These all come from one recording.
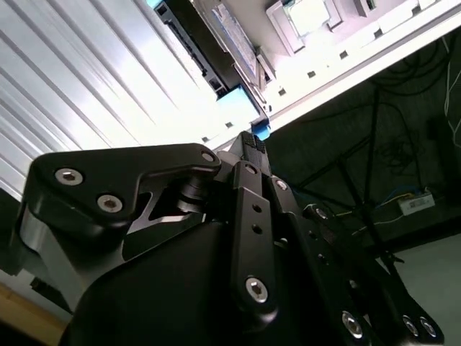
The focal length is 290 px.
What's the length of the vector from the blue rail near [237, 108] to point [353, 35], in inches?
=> 7.7in or so.
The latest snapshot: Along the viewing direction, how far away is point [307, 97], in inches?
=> The depth is 13.9in.
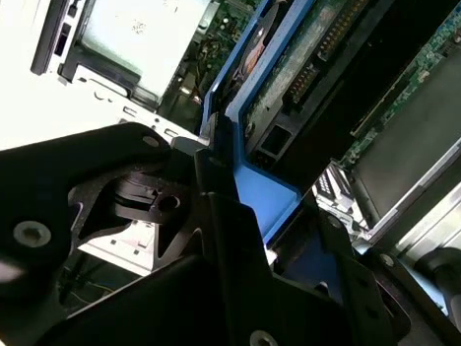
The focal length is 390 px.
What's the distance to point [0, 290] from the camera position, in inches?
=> Roughly 2.5in.
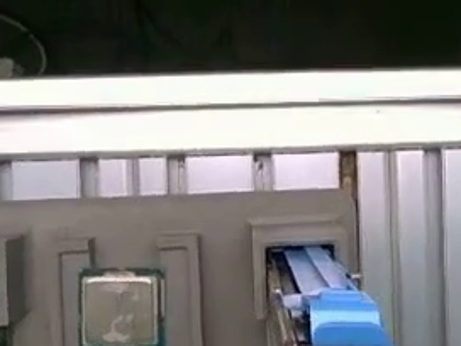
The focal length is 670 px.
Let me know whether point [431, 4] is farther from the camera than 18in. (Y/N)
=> Y
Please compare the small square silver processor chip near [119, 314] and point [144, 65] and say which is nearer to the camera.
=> It looks like the small square silver processor chip near [119, 314] is nearer.
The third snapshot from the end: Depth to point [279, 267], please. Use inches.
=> It's roughly 3.3in from the lens.
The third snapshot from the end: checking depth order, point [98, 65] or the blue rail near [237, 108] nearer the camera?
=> The blue rail near [237, 108] is nearer.
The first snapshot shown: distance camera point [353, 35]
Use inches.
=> I'd estimate 12.0in.
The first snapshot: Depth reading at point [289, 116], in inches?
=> That's 14.4in.
